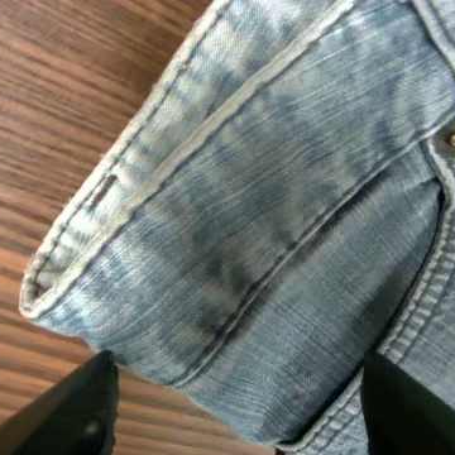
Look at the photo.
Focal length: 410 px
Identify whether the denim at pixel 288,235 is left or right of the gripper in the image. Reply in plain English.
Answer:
To bring the tool in line with the denim at pixel 288,235, nudge it right.
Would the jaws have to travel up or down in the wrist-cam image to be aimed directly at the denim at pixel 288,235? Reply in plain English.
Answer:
Going by the hand-eye camera, the hand must shift toward the denim at pixel 288,235 up.
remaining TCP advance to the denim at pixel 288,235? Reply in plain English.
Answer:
The axial distance from the jaws to the denim at pixel 288,235 is 0.018 meters.
